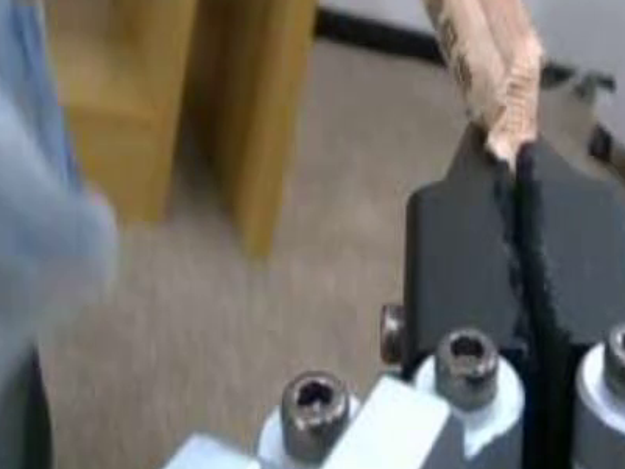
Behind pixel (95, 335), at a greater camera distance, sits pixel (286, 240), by 191 mm.
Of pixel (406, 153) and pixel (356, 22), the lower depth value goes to pixel (406, 153).
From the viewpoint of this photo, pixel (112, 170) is 809 mm away.
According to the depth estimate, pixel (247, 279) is 779 mm from the camera.
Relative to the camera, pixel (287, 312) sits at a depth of 755 mm.
